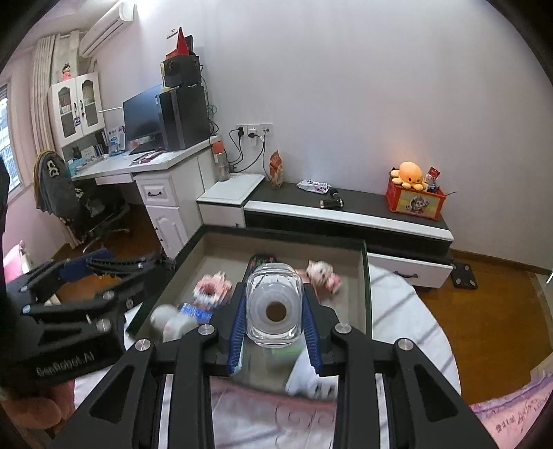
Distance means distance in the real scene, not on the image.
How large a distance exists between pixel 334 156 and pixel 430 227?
703mm

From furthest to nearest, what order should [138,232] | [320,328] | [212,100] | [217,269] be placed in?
[138,232]
[212,100]
[217,269]
[320,328]

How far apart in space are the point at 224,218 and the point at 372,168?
3.115 feet

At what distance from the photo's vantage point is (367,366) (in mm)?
55

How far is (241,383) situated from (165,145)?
129.5 centimetres

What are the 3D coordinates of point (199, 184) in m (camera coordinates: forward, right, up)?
(1.213, -0.443, 0.318)

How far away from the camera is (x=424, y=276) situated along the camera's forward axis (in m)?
0.980

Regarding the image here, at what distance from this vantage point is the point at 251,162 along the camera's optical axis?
4.499 feet

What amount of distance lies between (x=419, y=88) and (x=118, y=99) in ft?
7.750

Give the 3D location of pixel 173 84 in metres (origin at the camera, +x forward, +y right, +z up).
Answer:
(0.878, -0.558, 0.863)

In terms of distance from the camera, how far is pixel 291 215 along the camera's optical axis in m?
1.087

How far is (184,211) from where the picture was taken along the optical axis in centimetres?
112.7

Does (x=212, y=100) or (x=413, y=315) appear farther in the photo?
(x=212, y=100)

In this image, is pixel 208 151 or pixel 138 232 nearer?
pixel 208 151

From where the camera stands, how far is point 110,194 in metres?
1.435

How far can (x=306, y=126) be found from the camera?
1131 millimetres

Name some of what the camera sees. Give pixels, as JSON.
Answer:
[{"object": "clear glass jar", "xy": [274, 307]}]

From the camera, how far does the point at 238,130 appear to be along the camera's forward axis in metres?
1.247
